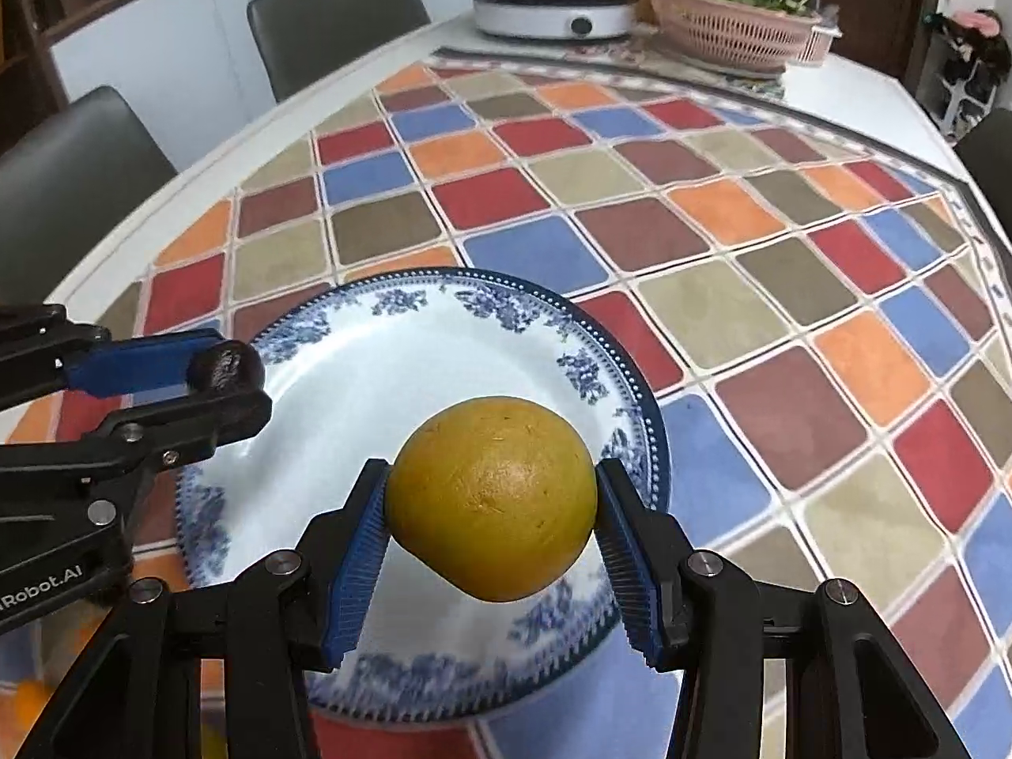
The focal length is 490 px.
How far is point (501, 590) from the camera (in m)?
0.10
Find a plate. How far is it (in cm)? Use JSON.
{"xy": [373, 356], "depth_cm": 23.9}
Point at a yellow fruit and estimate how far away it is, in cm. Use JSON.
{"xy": [492, 488], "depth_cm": 9.8}
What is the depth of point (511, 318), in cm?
24.3
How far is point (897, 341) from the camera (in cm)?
22.6
